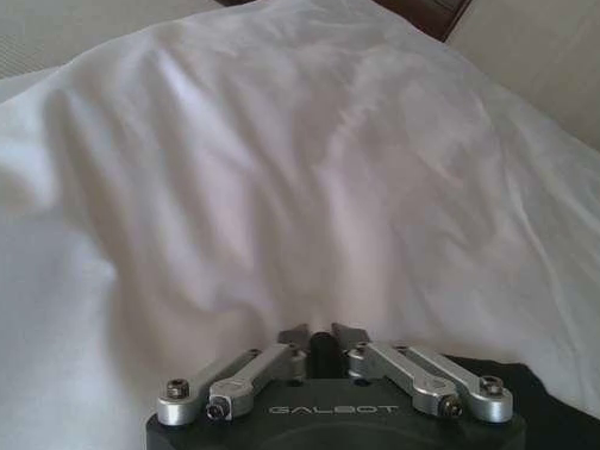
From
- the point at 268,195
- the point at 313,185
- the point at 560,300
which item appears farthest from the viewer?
the point at 560,300

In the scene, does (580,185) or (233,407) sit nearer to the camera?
(233,407)

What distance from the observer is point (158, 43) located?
0.39 meters

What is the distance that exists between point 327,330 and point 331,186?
0.422 feet

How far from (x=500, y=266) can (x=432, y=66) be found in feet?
2.06

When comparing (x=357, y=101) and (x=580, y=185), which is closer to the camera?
(x=357, y=101)

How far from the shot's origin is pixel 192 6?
1116mm

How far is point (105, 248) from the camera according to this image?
0.633 ft

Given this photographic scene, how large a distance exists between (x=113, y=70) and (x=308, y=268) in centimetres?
19.2

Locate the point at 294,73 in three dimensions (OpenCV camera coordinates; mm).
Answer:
(-5, -151, 468)

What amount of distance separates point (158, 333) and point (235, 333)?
3.2 centimetres

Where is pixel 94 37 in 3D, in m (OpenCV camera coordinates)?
(-0.325, -0.297, 0.739)

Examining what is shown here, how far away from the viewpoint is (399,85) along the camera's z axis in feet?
2.18

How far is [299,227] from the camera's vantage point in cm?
27.3

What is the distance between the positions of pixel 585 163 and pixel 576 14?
2.57 meters

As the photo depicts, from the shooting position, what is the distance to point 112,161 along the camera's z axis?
0.767 feet

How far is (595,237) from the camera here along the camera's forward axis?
564 mm

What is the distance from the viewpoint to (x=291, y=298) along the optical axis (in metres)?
0.23

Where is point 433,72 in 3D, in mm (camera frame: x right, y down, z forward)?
(233, -267, 825)

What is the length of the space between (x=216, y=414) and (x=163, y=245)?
0.353 feet

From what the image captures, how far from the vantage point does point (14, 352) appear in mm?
148

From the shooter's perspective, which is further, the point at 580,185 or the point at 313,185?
the point at 580,185

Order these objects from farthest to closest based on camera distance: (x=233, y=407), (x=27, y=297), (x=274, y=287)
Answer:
(x=274, y=287) → (x=27, y=297) → (x=233, y=407)
